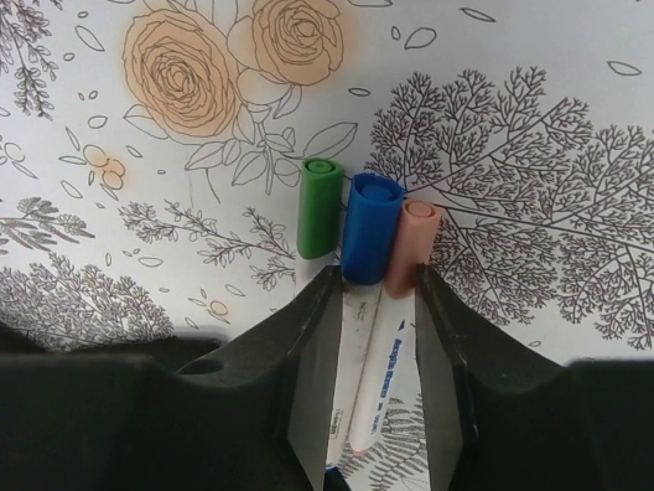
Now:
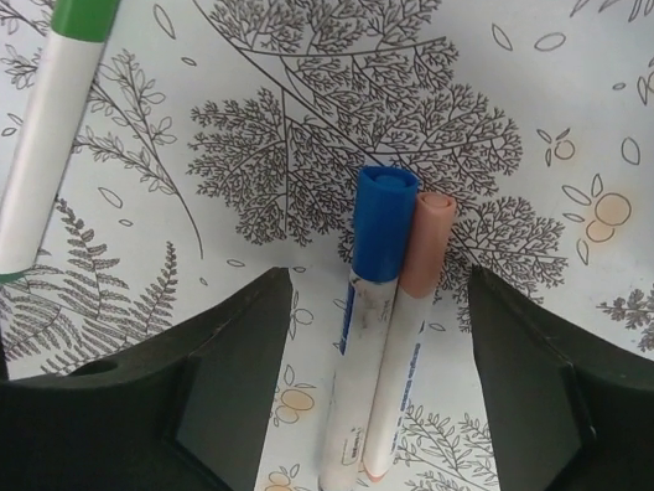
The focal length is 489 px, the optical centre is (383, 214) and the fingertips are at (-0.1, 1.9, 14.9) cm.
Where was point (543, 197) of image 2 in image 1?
out of view
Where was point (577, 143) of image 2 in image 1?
out of view
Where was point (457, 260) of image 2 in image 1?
out of view
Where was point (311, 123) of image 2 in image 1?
[483, 223]
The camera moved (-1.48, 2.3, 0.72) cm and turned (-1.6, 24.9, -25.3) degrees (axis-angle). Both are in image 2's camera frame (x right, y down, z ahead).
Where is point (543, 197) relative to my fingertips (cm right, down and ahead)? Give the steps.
Same point in image 1: out of view, so can't triangulate
Estimated depth ~ 14.2 cm
Right of the camera = (x - centre x) * depth / focal length = (543 - 383) * 14.2 / 489 = 4.6 cm
Down from the camera = (y - centre y) * depth / focal length = (197 - 214) * 14.2 / 489 = -0.5 cm
From the fingertips = (right, down, depth) - fingertips = (4.6, -0.5, 14.2) - (-0.1, 1.9, 14.9) = (4.7, -2.4, -0.7) cm
Between the fingers? no
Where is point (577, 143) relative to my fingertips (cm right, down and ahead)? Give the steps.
Same point in image 1: out of view, so can't triangulate
Estimated depth ~ 13.3 cm
Right of the camera = (x - centre x) * depth / focal length = (577 - 383) * 13.3 / 489 = 5.3 cm
Down from the camera = (y - centre y) * depth / focal length = (143 - 214) * 13.3 / 489 = -1.9 cm
From the fingertips = (right, down, depth) - fingertips = (5.3, -1.9, 13.3) - (-0.1, 1.9, 14.9) = (5.4, -3.8, -1.6) cm
Between the fingers? no
